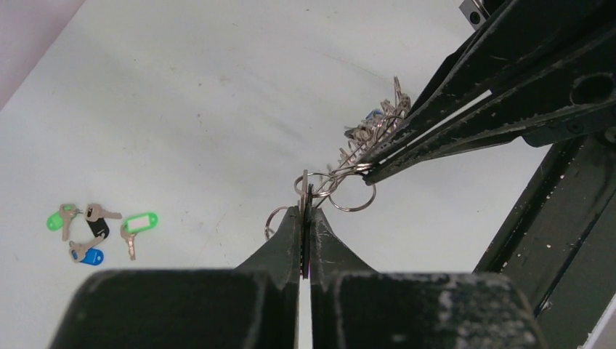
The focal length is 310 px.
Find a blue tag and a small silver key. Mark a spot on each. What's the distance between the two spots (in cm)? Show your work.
Blue tag: pixel (95, 256), depth ≈ 43.5 cm
Small silver key: pixel (95, 212), depth ≈ 44.2 cm
Difference across the image ≈ 6.1 cm
Depth difference = 44.2 - 43.5 = 0.7 cm
Distance = √(difference across the image² + depth difference²) = √(6.1² + 0.7²) = 6.1 cm
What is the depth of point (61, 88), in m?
0.476
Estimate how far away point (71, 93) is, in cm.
47.4
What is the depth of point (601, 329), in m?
0.370
